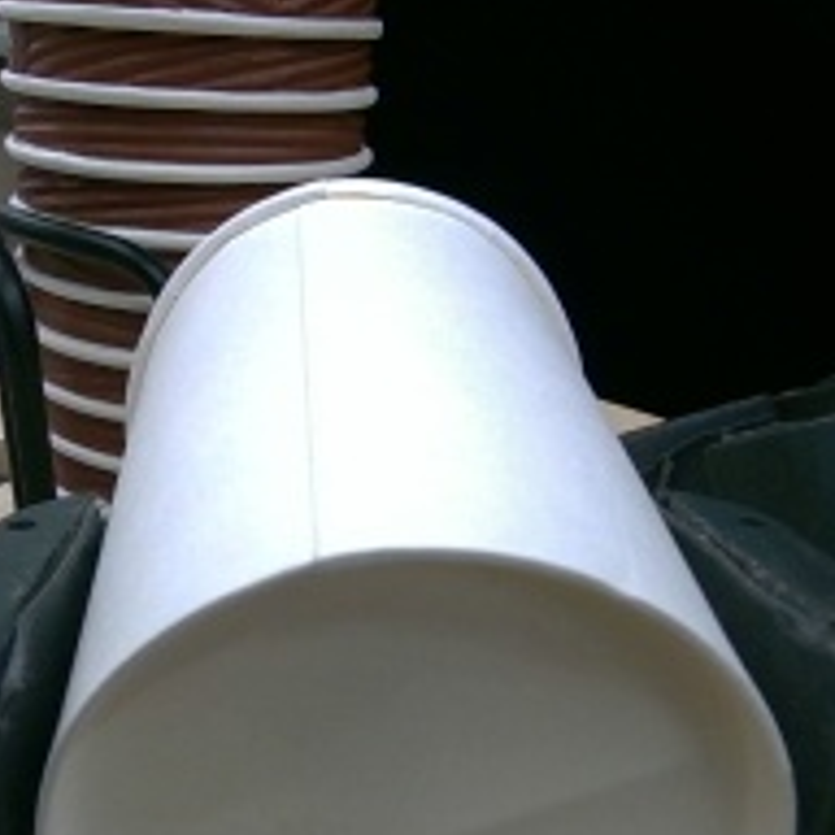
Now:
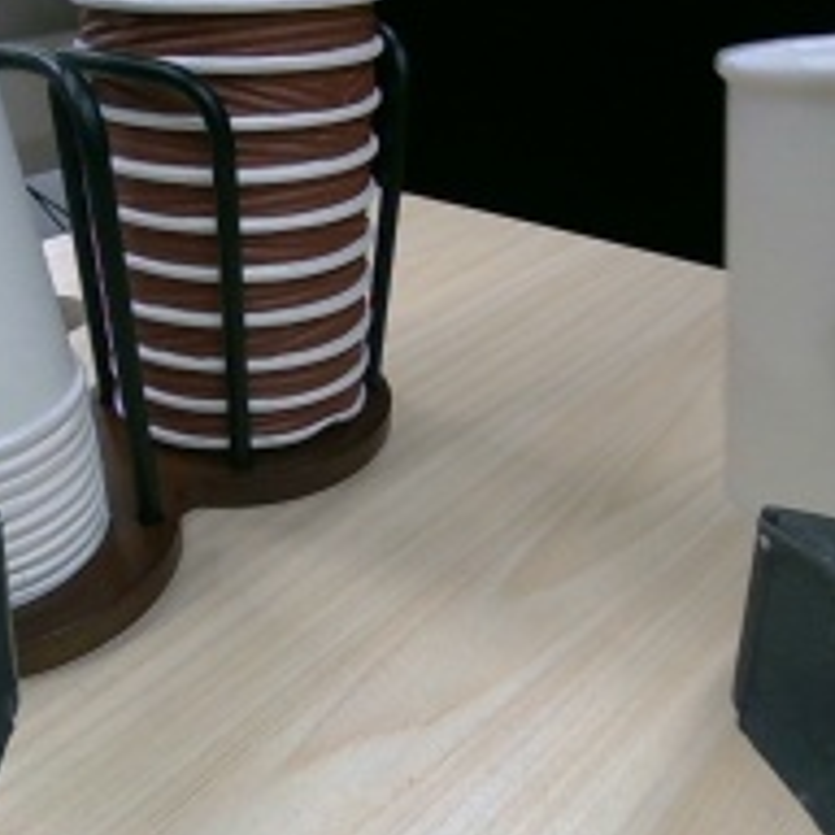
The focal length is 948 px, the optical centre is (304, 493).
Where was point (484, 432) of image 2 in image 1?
hidden
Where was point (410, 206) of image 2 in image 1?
hidden
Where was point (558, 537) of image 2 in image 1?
hidden
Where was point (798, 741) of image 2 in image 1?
on the gripper
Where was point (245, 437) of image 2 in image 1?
hidden
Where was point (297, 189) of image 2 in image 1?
hidden
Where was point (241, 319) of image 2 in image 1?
hidden
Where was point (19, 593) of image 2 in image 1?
out of view
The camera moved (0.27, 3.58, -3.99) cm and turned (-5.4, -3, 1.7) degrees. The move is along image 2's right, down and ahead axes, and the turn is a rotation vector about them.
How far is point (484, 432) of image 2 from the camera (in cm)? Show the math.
In image 1: hidden, so can't triangulate
Depth ≈ 33.3 cm
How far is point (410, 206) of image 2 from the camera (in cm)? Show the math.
In image 1: hidden, so can't triangulate
Depth ≈ 53.3 cm
